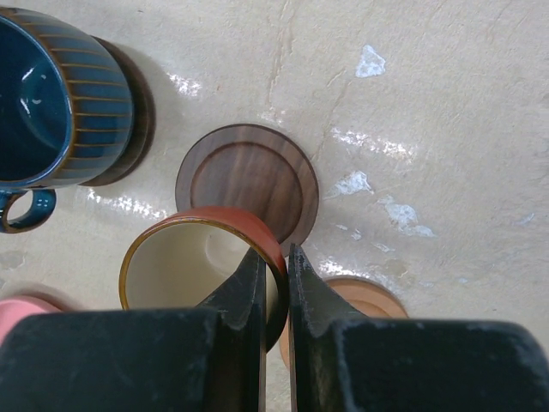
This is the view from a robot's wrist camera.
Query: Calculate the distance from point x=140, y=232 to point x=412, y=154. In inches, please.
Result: 7.2 in.
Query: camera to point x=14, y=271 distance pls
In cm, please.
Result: 24.2 cm.
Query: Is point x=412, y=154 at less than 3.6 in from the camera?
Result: Nope.
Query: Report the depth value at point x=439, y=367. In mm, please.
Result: 31 mm.
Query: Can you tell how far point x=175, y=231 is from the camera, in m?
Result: 0.138 m.
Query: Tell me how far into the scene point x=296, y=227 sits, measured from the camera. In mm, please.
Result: 211 mm.
